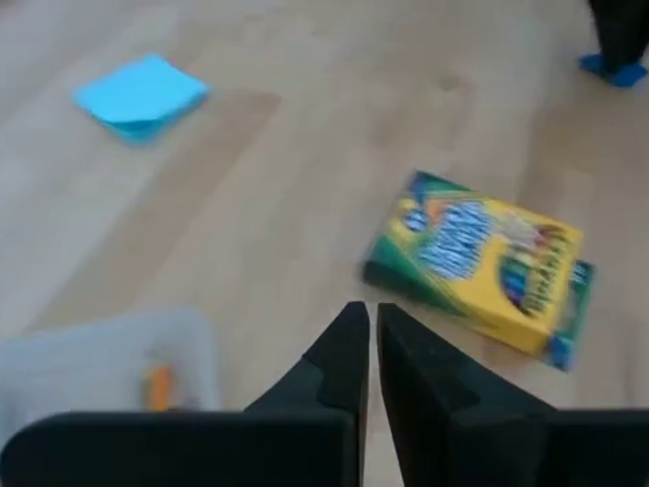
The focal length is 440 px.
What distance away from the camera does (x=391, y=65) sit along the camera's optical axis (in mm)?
367

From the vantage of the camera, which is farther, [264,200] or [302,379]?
[264,200]

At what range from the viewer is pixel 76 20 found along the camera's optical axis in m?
0.420

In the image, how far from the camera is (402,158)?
1.004 ft

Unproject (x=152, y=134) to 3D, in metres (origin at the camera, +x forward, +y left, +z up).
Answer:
(0.326, 0.127, 0.080)

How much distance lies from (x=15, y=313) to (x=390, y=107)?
0.924ft

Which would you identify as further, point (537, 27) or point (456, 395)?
point (537, 27)

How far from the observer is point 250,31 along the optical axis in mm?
400

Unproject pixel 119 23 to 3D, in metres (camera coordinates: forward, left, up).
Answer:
(0.415, 0.193, 0.207)

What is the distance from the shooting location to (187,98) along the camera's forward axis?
0.340m

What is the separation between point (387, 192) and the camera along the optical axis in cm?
28.9

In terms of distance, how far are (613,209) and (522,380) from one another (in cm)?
13.8

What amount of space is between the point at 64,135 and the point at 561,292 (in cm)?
35.0

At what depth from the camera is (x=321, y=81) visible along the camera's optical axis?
35.7 cm

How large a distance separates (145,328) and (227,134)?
0.154 meters

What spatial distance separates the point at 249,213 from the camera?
283 mm

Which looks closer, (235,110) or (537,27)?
(235,110)
